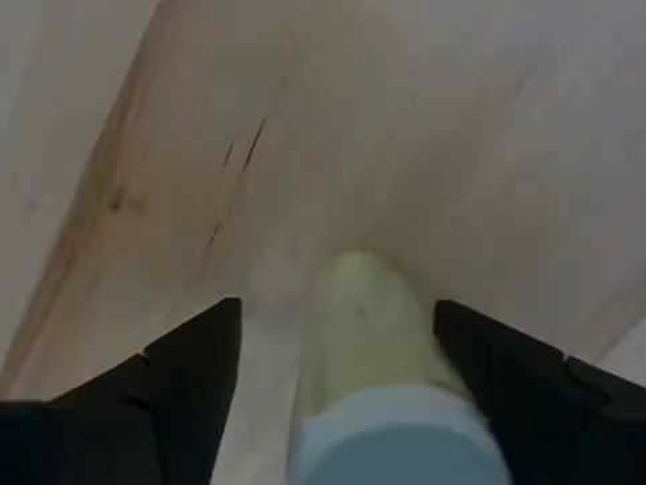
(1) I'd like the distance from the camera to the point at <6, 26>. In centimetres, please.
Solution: Estimated at 9cm.
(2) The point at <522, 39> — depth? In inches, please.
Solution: The camera is 4in from the point at <522, 39>.
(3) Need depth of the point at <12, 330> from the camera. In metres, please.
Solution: Close to 0.12m.
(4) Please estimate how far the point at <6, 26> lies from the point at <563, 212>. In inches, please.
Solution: Around 5in, point to point.
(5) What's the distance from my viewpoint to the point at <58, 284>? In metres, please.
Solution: It's roughly 0.11m from the lens.
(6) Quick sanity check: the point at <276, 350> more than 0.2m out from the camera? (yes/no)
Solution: No.
